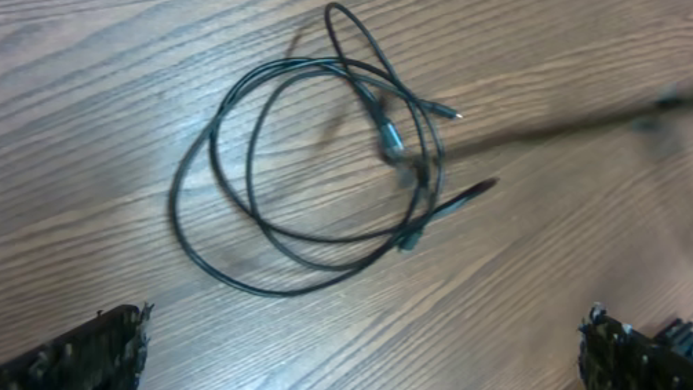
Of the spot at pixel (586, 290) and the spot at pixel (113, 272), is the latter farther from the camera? No
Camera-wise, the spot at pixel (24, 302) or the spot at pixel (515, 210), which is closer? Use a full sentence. Weighing the spot at pixel (24, 302) against the spot at pixel (515, 210) for camera distance, the nearer is the spot at pixel (24, 302).
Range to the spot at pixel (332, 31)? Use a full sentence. The z-distance from the camera to the spot at pixel (332, 31) is 35.8 cm.
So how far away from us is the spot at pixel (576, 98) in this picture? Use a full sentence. The range from the camera to the spot at pixel (576, 98) is 47.1 cm.
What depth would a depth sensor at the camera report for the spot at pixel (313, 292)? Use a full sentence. The image puts the spot at pixel (313, 292) at a depth of 36.4 cm.
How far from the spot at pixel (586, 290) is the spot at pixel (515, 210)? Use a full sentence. The straight-line distance between the spot at pixel (515, 210) and the spot at pixel (586, 290) is 14.0 cm.
